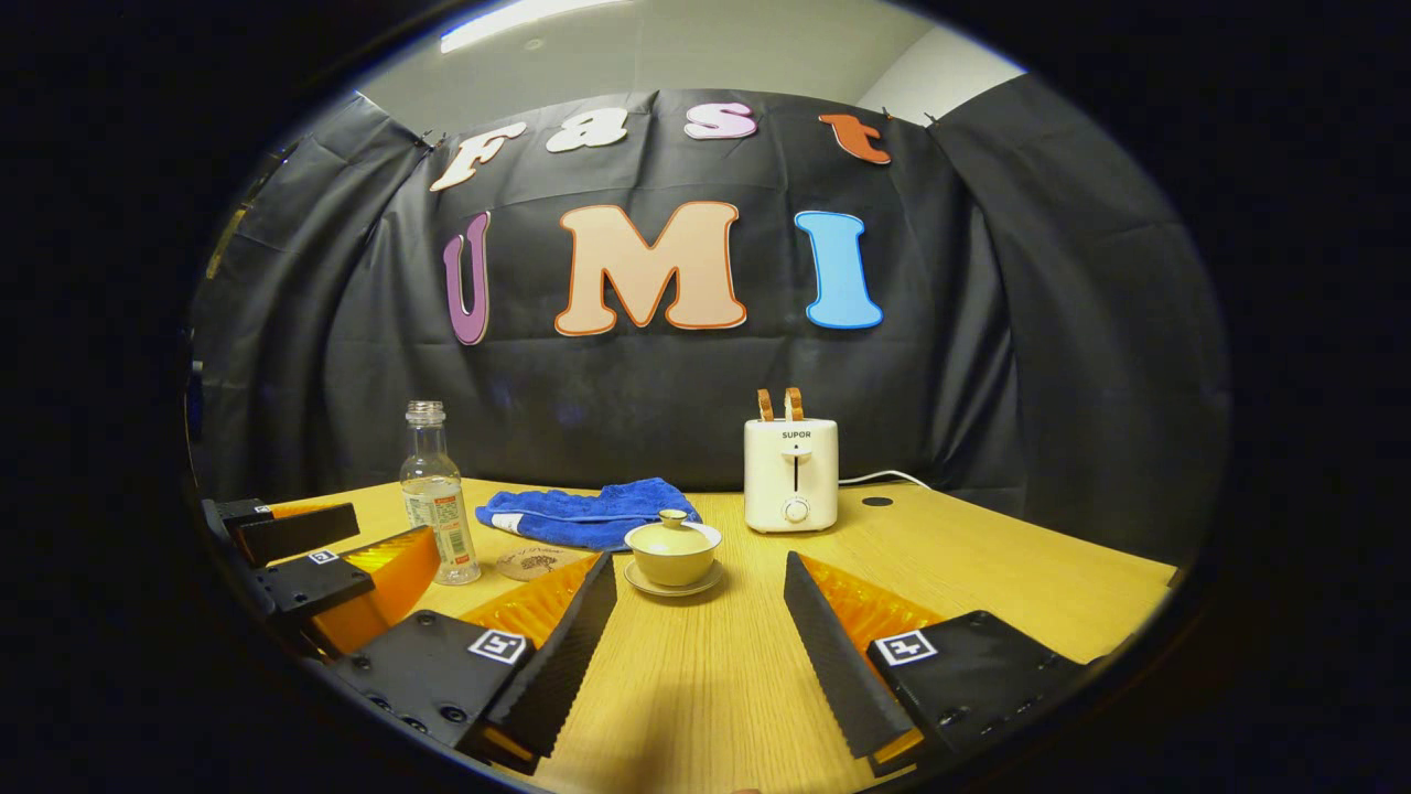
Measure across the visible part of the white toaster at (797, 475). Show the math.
Actual span ≈ 12.7 cm
Opposite edges: (744, 475), (837, 475)
Apparent span = 837 - 744 = 93 px
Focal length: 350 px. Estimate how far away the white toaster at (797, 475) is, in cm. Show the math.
Depth = focal length · actual span / apparent span = 350 · 12.7 / 93 = 47.8 cm
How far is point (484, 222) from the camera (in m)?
0.522
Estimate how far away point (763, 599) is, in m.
0.281
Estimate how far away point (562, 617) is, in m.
0.087
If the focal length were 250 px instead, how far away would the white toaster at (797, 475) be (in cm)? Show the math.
Depth = focal length · actual span / apparent span = 250 · 12.7 / 93 = 34.1 cm
